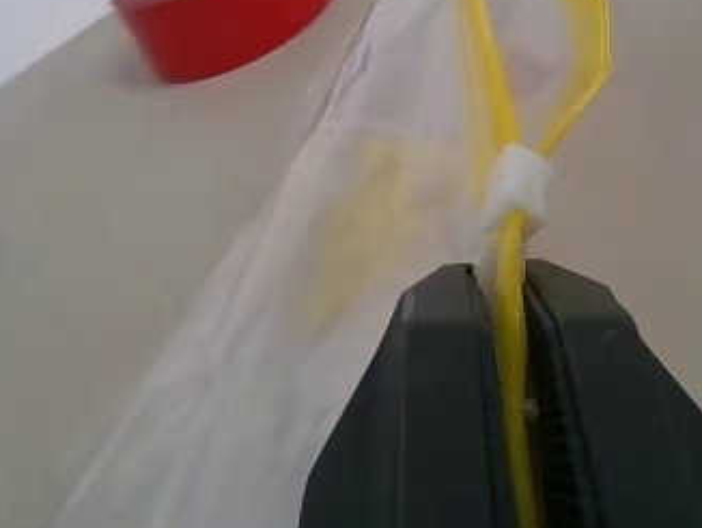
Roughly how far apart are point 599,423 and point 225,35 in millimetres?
398

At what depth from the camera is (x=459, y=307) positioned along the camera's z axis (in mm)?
79

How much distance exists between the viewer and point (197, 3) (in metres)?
0.43

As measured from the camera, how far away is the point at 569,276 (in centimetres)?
8.5

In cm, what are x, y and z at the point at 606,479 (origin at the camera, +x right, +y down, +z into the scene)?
(1.9, 1.6, 6.2)

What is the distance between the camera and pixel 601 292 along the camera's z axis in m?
0.08

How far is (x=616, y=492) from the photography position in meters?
0.06

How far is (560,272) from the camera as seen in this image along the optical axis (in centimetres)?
8.6

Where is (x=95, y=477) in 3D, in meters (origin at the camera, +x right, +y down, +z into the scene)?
(-0.068, 0.057, 0.236)

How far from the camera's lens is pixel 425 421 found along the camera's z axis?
67mm

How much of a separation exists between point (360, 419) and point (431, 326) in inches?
0.42

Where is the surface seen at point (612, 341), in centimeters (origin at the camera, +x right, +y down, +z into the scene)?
(2.3, 0.7, 7.4)

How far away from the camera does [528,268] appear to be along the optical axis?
0.288 feet

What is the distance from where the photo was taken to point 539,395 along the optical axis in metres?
0.07
